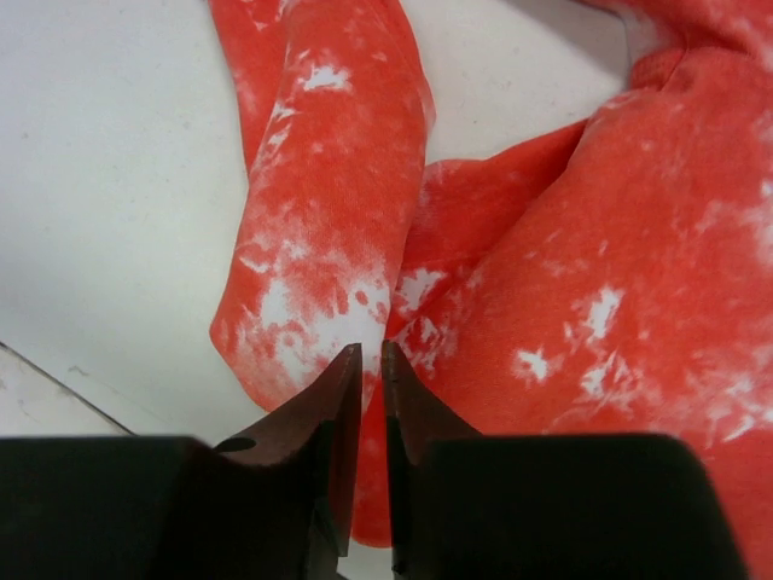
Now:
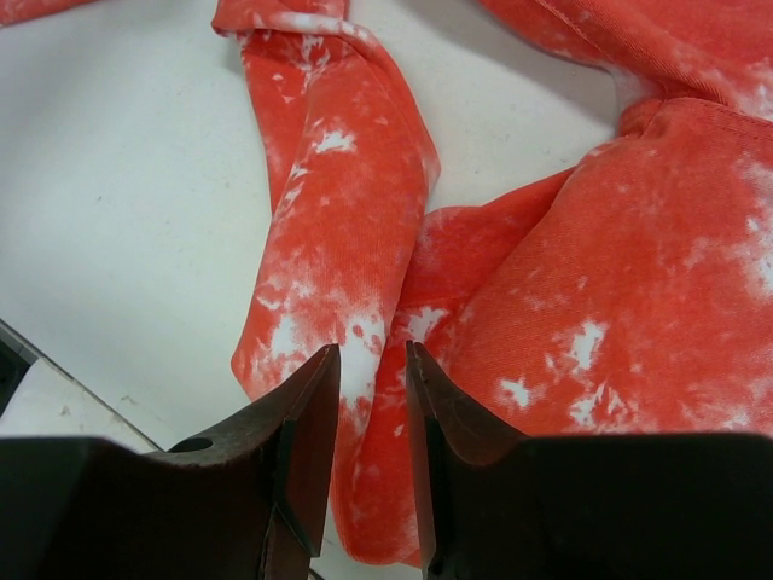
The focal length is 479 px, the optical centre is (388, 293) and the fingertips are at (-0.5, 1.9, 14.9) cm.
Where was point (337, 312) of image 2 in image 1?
[337, 276]
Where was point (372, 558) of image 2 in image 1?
[374, 541]
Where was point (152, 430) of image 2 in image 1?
[108, 405]
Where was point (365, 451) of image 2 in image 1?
[366, 425]
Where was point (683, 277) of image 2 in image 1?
[694, 242]
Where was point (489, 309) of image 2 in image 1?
[503, 274]
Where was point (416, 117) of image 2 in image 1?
[415, 55]
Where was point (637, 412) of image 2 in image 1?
[641, 379]
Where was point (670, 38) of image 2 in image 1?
out of view
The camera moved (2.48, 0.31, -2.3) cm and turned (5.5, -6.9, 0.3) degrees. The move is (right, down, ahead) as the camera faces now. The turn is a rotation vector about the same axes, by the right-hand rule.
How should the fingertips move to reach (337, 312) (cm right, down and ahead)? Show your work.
In image 1: (337, 276)
Lens distortion: small
Without the rotation = (337, 276) rotated by (-5.5, 6.9, -0.3) degrees = (395, 322)
Shift in x = 395 - 337 = 58 px
Pixels from centre = 395 - 388 = 7 px
Depth = (focal length * move right - pixels from centre * move ahead) / shift = (479 * 2.48 - 7 * (-2.3)) / 58 = (1187.92 - (-16.1)) / 58 = 1204.02 / 58 = 20.8 cm
Right of the camera = (x - centre x) * depth / focal length = (337 - 388) * 20.8 / 479 = -2.2 cm
Down from the camera = (y - centre y) * depth / focal length = (312 - 293) * 20.8 / 479 = 0.8 cm
Offset = (right, down, depth) - fingertips = (-2.2, 0.8, 20.8) - (-0.5, 1.9, 14.9) = (-1.7, -1.1, 5.9) cm
If I closed now, would that point be between the fingertips? no
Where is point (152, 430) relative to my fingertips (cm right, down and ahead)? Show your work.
In image 1: (108, 405)
Lens distortion: small
Without the rotation = (108, 405) rotated by (-5.5, 6.9, -0.3) degrees = (175, 448)
Shift in x = 175 - 152 = 23 px
Pixels from centre = 175 - 388 = -213 px
Depth = (focal length * move right - pixels from centre * move ahead) / shift = (479 * 2.48 - (-213) * (-2.3)) / 23 = (1187.92 - 489.9) / 23 = 698.02 / 23 = 30.3 cm
Right of the camera ≈ -15.2 cm
Down from the camera ≈ 8.8 cm
Offset = (right, down, depth) - fingertips = (-15.2, 8.8, 30.3) - (-0.5, 1.9, 14.9) = (-14.7, 6.9, 15.4) cm
If I closed now, would that point be between the fingertips? no
